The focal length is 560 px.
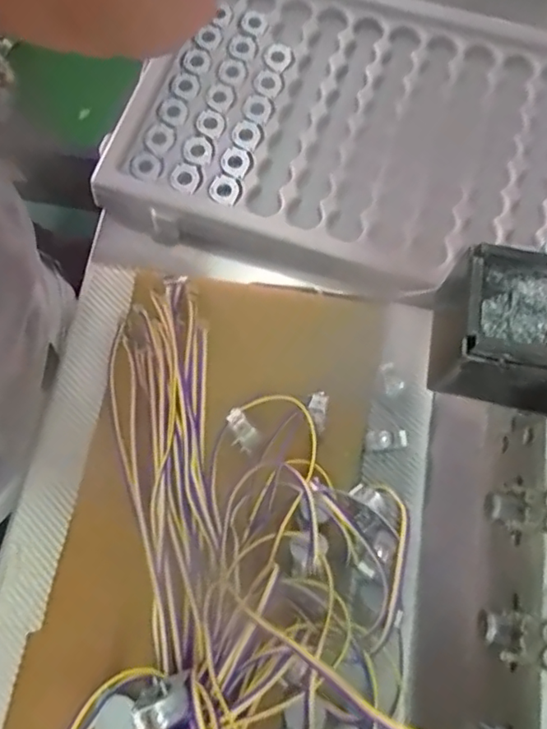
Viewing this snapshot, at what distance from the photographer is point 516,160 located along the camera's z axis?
491 mm

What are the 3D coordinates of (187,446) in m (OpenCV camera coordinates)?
(-0.060, 0.056, 0.393)

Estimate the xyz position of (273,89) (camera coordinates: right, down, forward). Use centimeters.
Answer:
(0.0, -25.4, 50.6)

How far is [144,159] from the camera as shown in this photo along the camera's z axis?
0.477 metres

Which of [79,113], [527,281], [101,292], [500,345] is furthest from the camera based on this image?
[79,113]

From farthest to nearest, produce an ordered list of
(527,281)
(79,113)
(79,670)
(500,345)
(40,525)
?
(79,113) > (79,670) > (40,525) > (527,281) > (500,345)

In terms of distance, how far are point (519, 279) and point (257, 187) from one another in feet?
0.914

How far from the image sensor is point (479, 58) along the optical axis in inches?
20.99

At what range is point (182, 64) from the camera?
1.656 feet

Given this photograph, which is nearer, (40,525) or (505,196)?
(40,525)

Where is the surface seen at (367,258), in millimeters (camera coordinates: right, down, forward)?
(74, -85, 445)

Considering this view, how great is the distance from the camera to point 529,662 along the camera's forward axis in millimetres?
209

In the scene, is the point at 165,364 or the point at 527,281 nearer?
the point at 527,281

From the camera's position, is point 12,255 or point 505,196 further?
point 505,196

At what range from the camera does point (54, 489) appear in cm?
38.6

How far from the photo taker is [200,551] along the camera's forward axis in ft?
1.201

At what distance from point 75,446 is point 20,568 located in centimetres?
8.3

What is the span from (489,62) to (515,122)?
0.267 feet

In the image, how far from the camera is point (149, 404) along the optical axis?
0.400 meters

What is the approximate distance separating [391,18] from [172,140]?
0.247 meters

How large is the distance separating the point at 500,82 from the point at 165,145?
1.068 feet

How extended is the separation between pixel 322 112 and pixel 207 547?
385 mm

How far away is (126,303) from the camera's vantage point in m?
0.419
